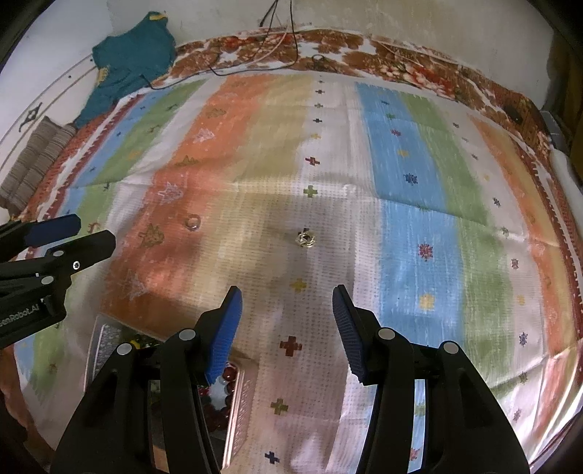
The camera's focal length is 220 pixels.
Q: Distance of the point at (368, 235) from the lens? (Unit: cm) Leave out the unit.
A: 23.3
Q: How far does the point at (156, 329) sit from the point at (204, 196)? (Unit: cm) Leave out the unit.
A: 17.2
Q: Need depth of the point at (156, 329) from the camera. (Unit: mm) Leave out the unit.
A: 192
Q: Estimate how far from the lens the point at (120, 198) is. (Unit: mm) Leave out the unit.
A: 269
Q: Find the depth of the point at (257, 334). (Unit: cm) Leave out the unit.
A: 19.3
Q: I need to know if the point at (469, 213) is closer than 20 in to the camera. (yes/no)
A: yes
